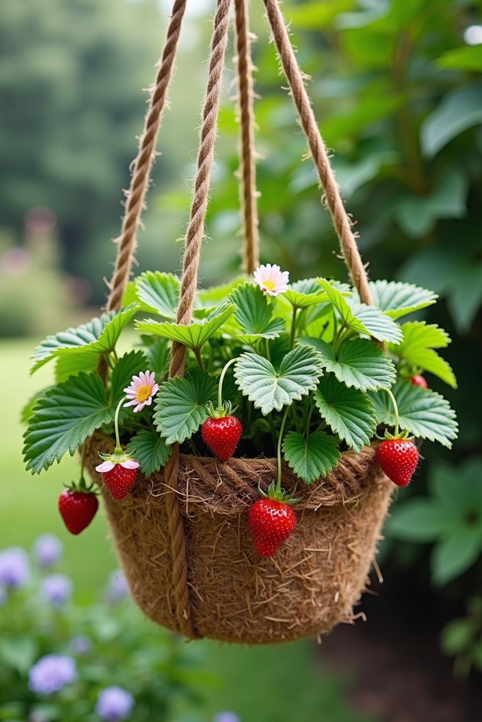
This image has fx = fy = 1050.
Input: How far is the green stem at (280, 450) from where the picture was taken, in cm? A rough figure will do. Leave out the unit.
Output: 71
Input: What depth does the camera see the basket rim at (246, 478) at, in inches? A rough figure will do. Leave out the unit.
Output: 28
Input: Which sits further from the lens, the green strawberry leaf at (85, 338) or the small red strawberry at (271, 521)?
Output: green strawberry leaf
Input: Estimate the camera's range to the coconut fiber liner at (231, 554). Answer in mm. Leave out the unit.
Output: 738
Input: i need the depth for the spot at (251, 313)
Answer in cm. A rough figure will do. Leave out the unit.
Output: 76
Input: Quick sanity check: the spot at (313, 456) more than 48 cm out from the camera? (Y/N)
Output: Y
